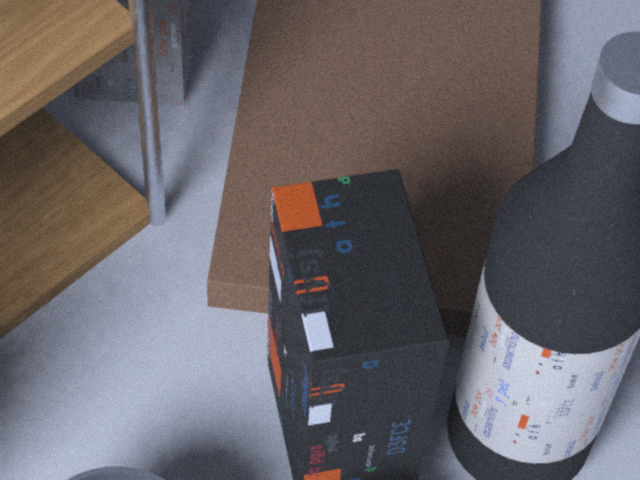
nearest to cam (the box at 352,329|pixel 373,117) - The box at 352,329.
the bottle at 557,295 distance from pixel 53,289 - 12.4 in.
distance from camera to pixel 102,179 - 35.3 in.
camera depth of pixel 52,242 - 34.3 in.
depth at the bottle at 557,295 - 25.8 in.
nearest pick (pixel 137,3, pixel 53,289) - Pixel 137,3.
